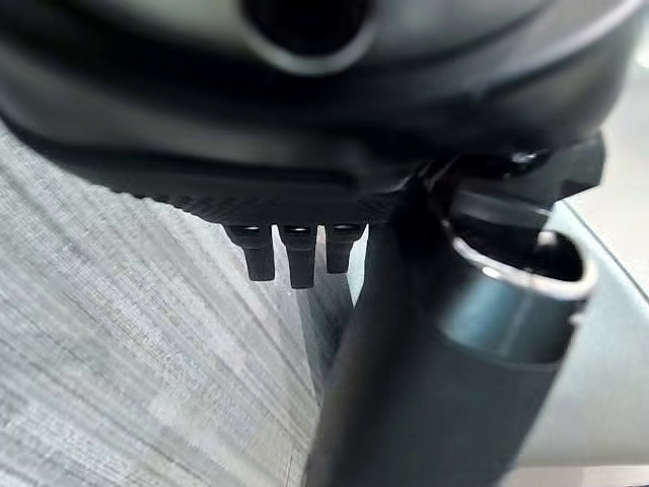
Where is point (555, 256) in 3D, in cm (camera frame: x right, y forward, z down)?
(4.2, 6.1, 0.0)

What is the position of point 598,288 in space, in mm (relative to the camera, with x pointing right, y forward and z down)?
(382, 454, 48)

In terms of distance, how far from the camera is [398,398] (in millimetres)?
60

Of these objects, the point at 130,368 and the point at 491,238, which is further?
the point at 130,368

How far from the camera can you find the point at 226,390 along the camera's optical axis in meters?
0.370

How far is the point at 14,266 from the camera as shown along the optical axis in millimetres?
218

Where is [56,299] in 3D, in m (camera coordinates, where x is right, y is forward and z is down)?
(-0.220, 0.237, 0.034)

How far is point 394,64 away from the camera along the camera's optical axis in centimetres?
4.4

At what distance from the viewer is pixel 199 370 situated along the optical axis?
0.341 metres

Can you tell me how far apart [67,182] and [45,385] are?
16.2cm

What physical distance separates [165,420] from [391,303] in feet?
1.090

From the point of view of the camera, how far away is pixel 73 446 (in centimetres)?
22.9

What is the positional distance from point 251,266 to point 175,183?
0.270 feet

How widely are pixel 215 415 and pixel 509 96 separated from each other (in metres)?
0.400

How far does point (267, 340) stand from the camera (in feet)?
1.498

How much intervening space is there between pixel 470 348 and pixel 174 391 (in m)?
0.343

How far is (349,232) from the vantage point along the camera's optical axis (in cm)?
13.1

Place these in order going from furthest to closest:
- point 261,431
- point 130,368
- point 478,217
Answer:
point 261,431 → point 130,368 → point 478,217

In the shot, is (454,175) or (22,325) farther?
(22,325)

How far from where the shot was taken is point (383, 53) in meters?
0.043

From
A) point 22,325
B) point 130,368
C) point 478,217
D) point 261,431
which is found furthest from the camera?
point 261,431

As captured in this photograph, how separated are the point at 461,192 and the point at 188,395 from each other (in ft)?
1.172
